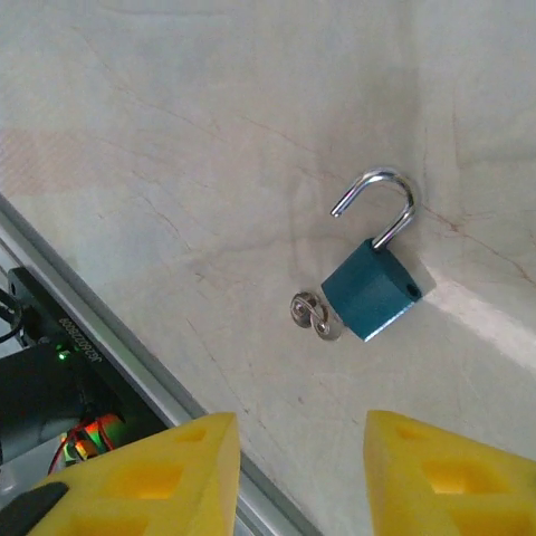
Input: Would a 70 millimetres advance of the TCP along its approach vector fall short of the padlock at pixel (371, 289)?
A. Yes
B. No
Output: B.
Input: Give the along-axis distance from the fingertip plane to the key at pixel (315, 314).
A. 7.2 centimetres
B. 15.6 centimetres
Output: A.
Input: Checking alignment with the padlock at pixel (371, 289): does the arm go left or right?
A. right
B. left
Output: A.
